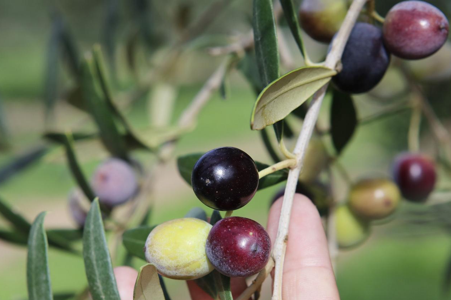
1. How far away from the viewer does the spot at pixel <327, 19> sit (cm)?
24.2
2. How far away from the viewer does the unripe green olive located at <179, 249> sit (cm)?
21.3
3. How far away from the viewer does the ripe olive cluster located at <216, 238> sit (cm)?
20.6
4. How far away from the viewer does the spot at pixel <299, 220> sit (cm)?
25.2
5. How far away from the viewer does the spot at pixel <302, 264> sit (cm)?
25.7
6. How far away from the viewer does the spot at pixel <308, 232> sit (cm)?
25.4
